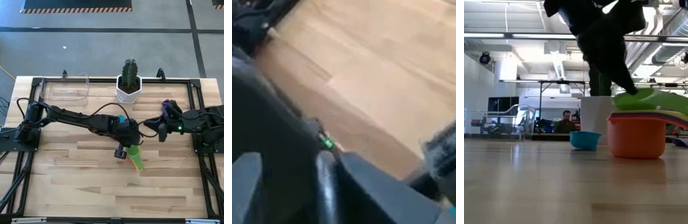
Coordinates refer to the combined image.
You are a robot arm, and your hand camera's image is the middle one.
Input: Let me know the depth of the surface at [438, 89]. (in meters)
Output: About 0.502 meters.
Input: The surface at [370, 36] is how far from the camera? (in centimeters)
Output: About 59.1 centimeters.
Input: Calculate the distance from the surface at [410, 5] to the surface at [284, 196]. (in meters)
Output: About 0.476 meters.
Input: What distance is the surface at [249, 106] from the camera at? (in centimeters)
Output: About 14.2 centimeters.
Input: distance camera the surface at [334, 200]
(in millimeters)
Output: About 97 millimeters.
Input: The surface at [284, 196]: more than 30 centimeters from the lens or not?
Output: Nope.
